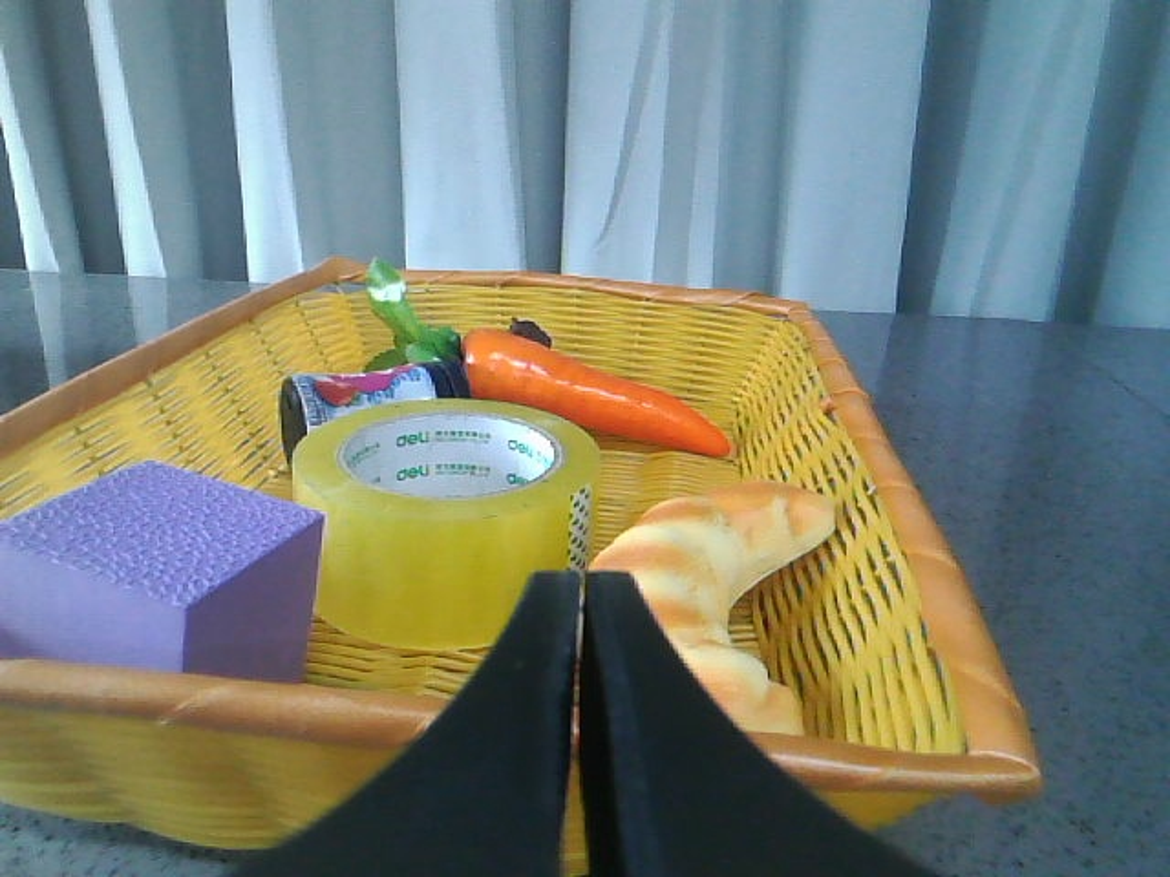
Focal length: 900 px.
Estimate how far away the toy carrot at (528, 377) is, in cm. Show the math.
Physical size ≈ 18.2 cm
Edge pixels: (381, 317), (717, 456)
Size in pixels = √((717 − 381)² + (456 − 317)²) = 364 px
Distance from the camera = focal length × physical size / size in pixels = 900 × 18.2 / 364 = 45.0 cm
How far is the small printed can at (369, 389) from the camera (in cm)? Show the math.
Physical size ≈ 8.0 cm
Edge pixels: (281, 420), (450, 362)
Size in pixels = √((450 − 281)² + (420 − 362)²) = 179 px
Distance from the camera = focal length × physical size / size in pixels = 900 × 8.0 / 179 = 40.2 cm
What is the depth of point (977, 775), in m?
0.165
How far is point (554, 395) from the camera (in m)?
0.435
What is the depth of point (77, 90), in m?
0.749
